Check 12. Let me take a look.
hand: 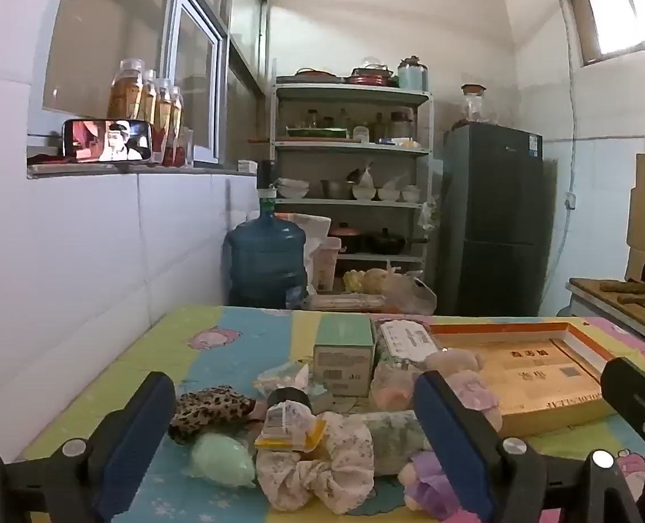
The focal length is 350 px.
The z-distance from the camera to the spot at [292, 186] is 2.12 m.
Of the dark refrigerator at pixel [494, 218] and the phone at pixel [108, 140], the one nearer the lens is the phone.
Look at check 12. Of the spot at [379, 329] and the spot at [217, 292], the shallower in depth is the spot at [379, 329].
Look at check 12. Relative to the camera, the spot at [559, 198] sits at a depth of 1.92 m.
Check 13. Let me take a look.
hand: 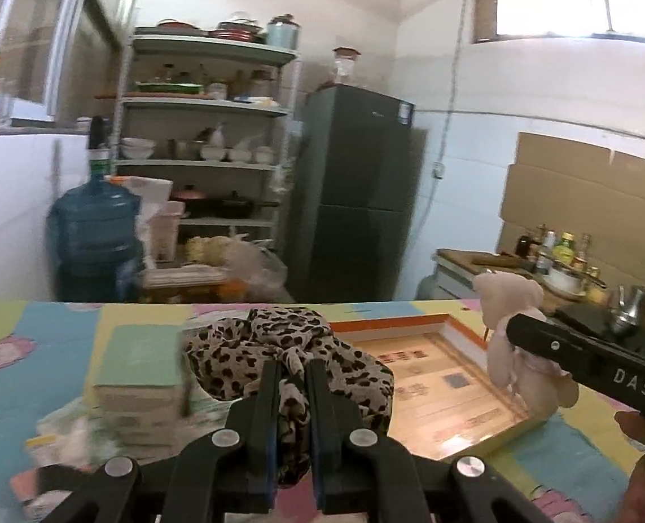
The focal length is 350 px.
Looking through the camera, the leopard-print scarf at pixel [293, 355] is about 0.12 m away.
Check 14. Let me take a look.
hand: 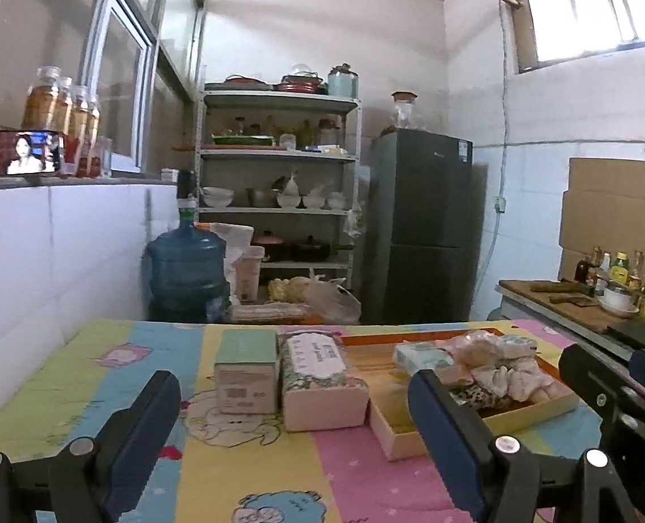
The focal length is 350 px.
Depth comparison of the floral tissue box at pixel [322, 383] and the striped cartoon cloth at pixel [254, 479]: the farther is the floral tissue box.
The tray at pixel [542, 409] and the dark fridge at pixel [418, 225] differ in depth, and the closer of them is the tray.
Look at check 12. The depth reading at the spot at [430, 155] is 2.03 m.
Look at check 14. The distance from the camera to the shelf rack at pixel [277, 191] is 2.15 m.
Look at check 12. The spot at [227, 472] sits 0.22 m from the camera.
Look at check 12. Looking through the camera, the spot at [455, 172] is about 2.10 m away.
